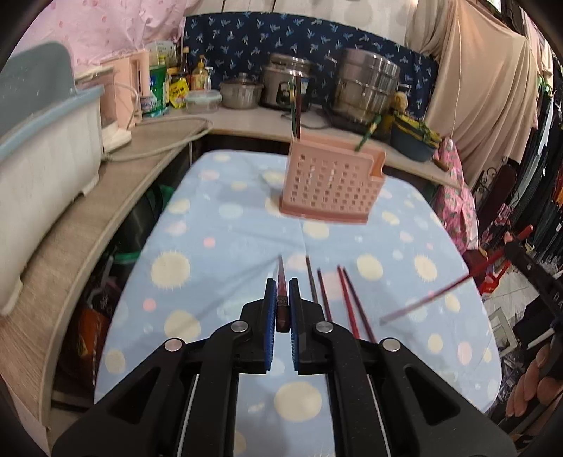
i need the depth for the green utensil at (368, 134)
(in cm) Round it. 35 cm
i need the depth for the counter at (246, 123)
(in cm) Round it. 66 cm
i need the depth for the holder at (331, 183)
(in cm) Round it. 35 cm
i need the depth for the blue cloth at (225, 246)
(in cm) Round it. 33 cm
